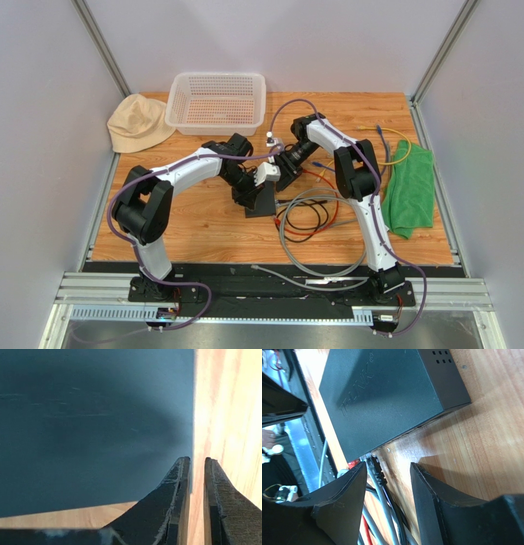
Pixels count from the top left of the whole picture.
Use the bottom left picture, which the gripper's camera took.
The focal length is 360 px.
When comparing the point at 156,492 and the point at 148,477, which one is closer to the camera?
the point at 156,492

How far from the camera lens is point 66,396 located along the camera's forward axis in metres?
0.156

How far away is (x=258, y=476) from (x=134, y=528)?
0.156 metres

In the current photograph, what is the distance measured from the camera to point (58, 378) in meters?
0.153

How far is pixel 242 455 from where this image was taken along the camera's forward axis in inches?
8.17

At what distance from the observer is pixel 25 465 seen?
0.537 ft

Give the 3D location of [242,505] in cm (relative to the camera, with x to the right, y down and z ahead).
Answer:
(3.0, 1.6, 9.2)

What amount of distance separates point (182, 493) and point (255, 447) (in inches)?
4.70

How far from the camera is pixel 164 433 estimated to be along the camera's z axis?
166 millimetres

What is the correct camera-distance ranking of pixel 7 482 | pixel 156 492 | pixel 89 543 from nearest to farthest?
pixel 89 543, pixel 156 492, pixel 7 482

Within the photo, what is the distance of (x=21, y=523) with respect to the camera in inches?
7.94

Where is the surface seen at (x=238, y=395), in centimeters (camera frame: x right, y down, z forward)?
(6.1, -2.9, 19.4)

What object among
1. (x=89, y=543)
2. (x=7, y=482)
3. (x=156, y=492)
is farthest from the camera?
(x=7, y=482)

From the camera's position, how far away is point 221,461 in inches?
8.15

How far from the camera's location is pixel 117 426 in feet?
0.533

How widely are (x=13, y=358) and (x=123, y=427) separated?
0.052 m

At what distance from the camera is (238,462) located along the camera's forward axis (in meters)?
0.209

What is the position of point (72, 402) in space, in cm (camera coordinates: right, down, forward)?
(-2.4, -1.9, 15.7)

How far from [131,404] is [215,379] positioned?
58mm

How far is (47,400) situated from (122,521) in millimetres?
85

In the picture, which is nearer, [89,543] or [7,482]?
[89,543]

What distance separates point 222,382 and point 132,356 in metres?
0.062

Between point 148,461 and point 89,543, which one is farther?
point 148,461
